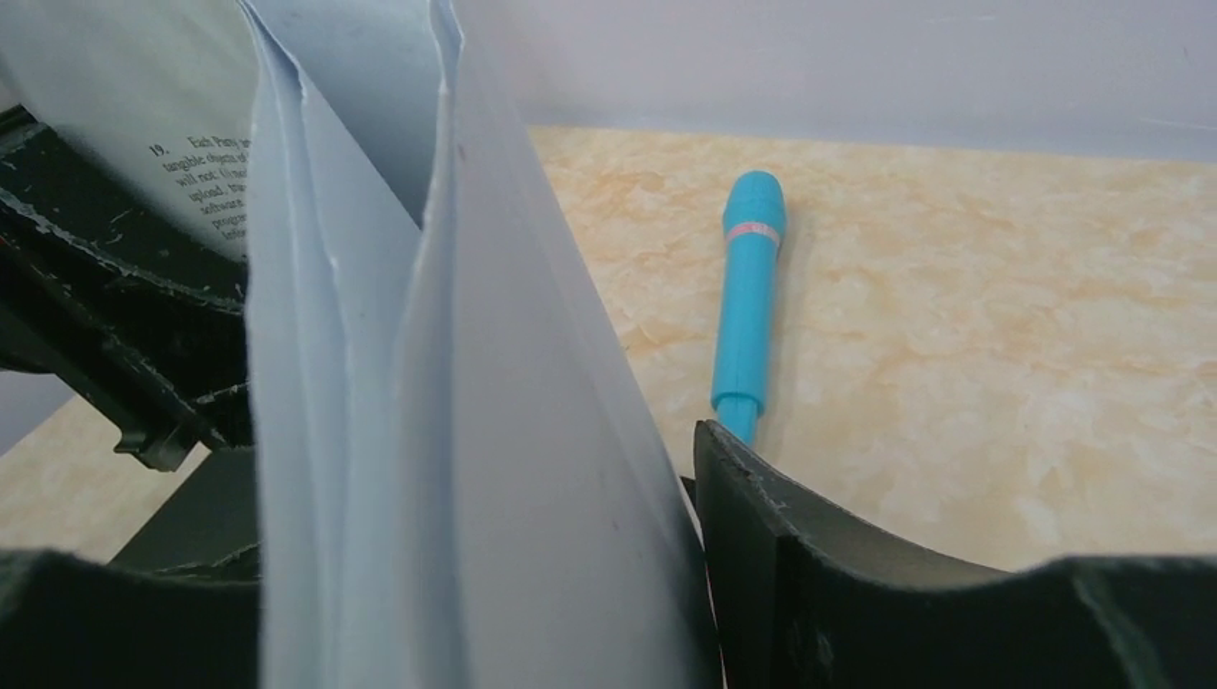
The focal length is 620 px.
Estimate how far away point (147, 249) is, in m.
0.156
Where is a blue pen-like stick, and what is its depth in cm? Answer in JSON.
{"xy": [754, 216], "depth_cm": 43.6}
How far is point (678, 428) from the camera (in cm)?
38.5
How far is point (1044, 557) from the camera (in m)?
0.278
